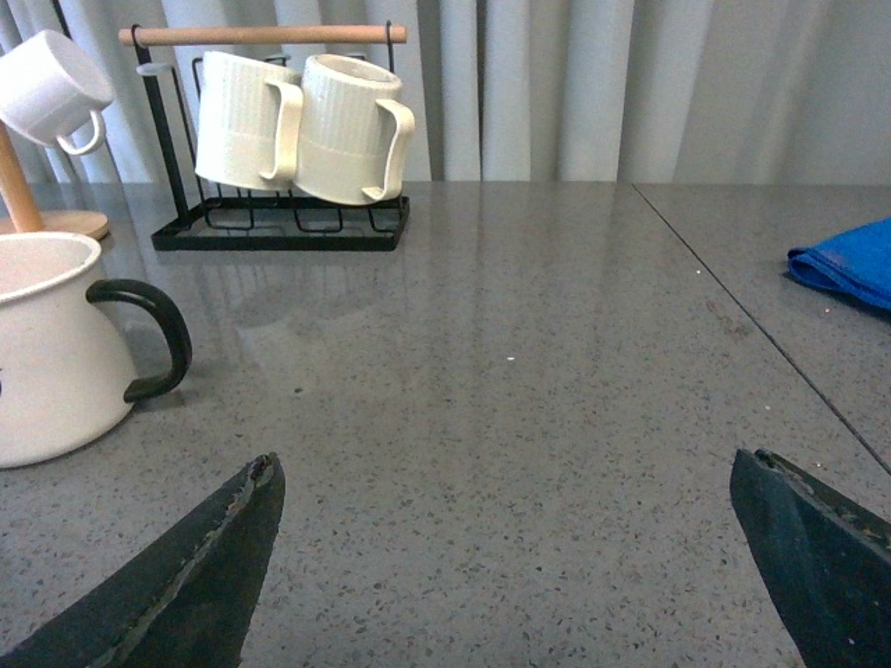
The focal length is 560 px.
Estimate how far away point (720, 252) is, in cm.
48.7
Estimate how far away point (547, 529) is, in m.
0.226
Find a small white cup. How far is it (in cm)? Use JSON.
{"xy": [252, 98], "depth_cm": 42.8}
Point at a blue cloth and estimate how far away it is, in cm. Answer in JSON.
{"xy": [849, 263], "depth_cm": 39.8}
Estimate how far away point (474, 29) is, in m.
0.641
